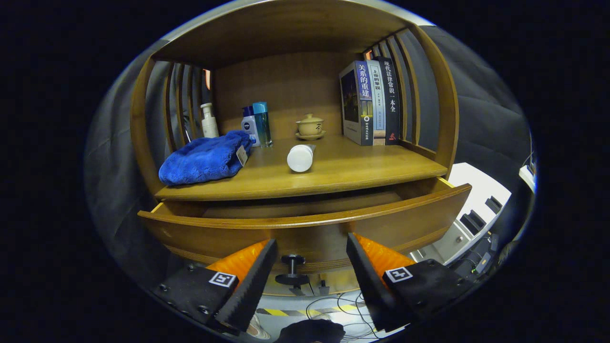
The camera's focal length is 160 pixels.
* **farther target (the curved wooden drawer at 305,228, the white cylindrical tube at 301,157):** The white cylindrical tube
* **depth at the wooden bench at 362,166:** 24.2 cm
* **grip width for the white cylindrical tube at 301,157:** 3.8 cm
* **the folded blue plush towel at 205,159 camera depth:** 22.1 cm
